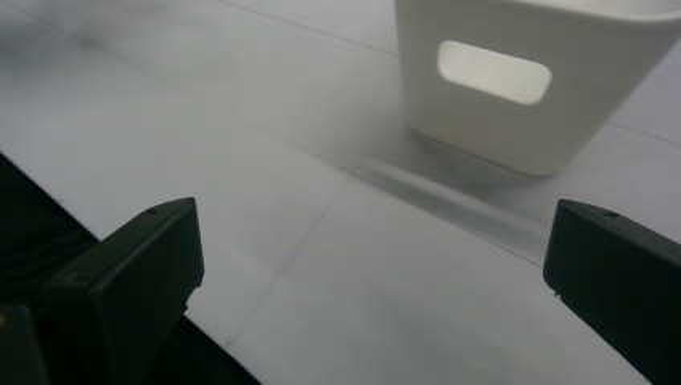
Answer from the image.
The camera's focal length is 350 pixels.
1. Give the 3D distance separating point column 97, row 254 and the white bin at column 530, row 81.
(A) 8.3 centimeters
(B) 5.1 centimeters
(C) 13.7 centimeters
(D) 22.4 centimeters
(D) 22.4 centimeters
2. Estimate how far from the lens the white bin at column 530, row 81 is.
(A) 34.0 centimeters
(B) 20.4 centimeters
(B) 20.4 centimeters
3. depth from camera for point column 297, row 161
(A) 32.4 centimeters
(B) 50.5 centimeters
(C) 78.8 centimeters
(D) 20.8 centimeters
(D) 20.8 centimeters
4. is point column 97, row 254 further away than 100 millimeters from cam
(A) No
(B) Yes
(A) No
